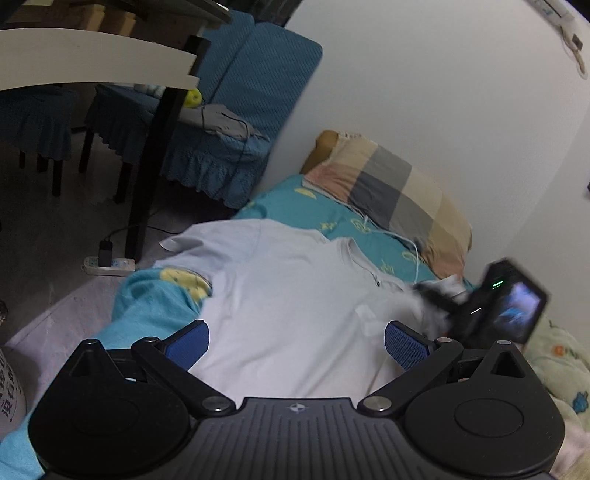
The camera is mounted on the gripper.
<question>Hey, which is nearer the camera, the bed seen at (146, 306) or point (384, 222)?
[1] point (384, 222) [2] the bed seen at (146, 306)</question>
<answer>2</answer>
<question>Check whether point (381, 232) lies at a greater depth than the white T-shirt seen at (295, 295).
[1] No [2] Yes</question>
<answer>2</answer>
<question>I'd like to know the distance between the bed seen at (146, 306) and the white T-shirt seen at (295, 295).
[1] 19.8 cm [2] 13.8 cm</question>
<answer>1</answer>
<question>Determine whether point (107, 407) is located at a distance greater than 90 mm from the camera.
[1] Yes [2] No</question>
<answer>2</answer>
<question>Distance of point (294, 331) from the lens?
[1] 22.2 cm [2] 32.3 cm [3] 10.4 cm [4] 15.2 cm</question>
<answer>2</answer>
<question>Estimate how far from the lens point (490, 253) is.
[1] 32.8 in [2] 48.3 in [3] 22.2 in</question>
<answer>2</answer>
